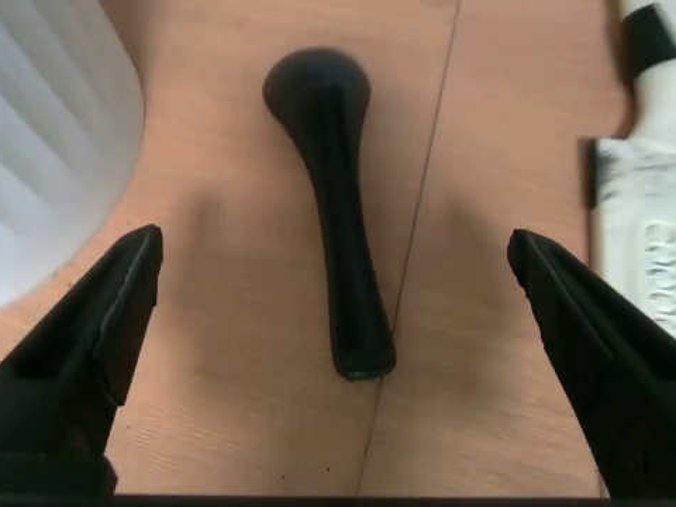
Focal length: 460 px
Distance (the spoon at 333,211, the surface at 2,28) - 11.9 cm
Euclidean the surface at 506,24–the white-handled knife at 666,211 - 12.3 cm
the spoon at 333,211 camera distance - 18.5 cm
